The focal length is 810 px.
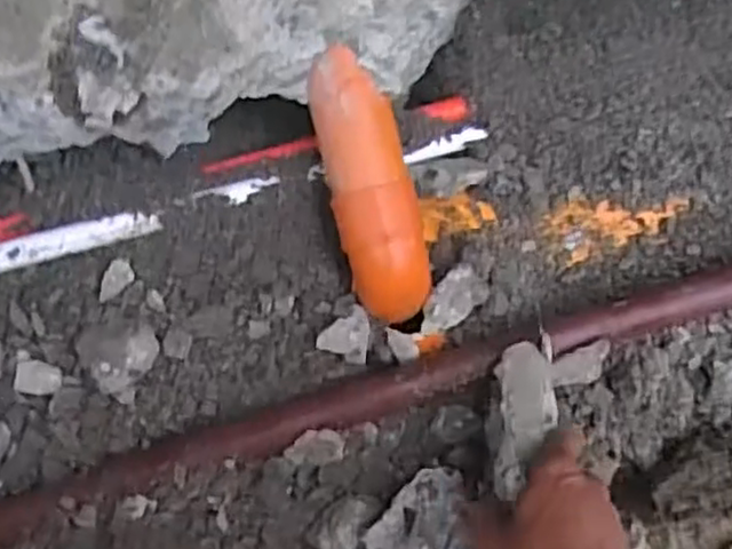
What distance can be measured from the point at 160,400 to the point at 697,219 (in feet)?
1.477

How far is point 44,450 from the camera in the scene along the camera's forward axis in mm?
606

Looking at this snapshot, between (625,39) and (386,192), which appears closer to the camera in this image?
(386,192)

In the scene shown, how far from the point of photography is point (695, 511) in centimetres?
58.5

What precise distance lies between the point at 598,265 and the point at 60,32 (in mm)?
433

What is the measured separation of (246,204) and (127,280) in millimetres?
106

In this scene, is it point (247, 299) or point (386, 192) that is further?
point (247, 299)

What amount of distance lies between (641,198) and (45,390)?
0.490 m

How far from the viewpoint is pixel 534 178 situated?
657 millimetres

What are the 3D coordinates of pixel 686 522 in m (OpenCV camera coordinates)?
(0.230, 0.177, 0.579)

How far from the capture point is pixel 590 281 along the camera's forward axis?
0.657m

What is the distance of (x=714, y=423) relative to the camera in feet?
2.158

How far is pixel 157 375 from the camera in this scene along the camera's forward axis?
2.023 feet

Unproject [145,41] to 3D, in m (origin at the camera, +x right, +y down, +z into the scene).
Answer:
(-0.134, -0.142, 0.496)

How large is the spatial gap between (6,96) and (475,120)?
1.120 ft

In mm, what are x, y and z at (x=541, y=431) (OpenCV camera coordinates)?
(120, 107, 551)

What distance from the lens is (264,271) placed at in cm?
61.6

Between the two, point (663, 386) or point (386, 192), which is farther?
point (663, 386)

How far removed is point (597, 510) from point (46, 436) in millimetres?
397

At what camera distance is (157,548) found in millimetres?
561

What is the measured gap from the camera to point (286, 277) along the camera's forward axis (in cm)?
61.9
